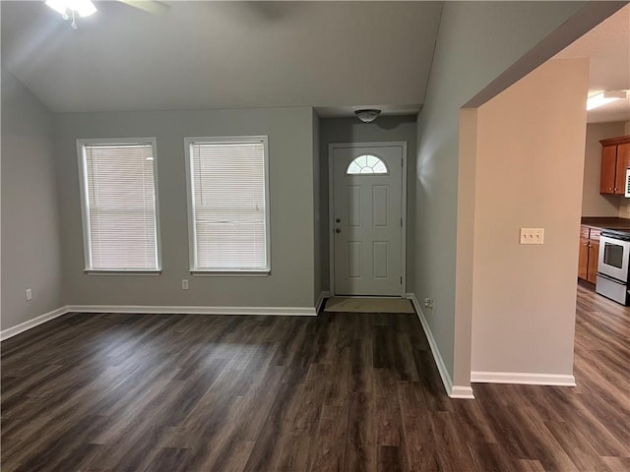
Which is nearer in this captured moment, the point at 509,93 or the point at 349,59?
the point at 509,93

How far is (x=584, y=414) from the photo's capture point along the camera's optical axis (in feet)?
8.27

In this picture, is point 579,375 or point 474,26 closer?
point 474,26

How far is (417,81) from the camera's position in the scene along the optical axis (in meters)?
4.02

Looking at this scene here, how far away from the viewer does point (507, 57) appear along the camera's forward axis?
175 centimetres

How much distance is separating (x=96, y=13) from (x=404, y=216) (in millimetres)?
3989

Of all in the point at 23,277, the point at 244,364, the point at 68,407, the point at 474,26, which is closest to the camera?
the point at 474,26

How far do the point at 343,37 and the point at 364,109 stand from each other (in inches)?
43.3

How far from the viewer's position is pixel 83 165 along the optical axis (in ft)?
15.5

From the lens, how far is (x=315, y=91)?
4211 mm

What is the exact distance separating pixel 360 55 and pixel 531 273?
2445mm

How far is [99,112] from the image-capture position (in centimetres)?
462

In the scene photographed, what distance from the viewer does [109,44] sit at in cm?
379

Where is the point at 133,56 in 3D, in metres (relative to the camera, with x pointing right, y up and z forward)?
(-1.79, 1.77, 3.88)

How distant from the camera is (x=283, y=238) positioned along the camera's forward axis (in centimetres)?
461

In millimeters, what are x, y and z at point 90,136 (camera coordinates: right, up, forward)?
(-2666, 1184, 4668)

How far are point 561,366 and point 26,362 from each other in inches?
170

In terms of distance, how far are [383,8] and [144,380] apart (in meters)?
3.52

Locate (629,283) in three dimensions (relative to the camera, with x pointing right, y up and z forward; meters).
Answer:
(3.82, -0.58, 4.79)

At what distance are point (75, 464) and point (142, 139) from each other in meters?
3.54

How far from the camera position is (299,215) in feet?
15.0

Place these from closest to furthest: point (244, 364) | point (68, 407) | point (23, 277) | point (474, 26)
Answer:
point (474, 26)
point (68, 407)
point (244, 364)
point (23, 277)

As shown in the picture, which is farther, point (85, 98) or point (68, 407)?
point (85, 98)
